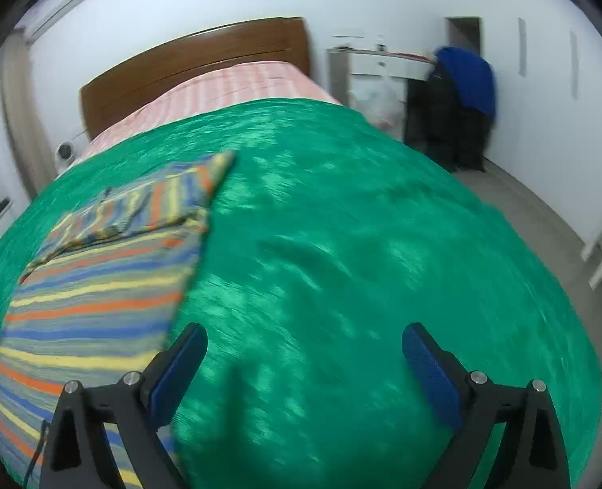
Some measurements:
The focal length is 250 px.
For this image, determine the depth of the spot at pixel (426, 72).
Roughly 1258 mm.
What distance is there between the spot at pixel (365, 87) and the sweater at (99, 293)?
Roughly 1668 mm.
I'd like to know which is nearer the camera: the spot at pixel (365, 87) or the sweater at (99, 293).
The sweater at (99, 293).
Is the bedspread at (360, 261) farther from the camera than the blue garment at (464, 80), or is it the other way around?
The blue garment.
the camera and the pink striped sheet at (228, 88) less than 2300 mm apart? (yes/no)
Yes.
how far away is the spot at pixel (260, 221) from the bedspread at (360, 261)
Roughly 108 mm.
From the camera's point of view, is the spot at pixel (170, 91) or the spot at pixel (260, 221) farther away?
The spot at pixel (170, 91).
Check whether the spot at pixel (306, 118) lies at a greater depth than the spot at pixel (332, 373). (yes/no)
Yes.
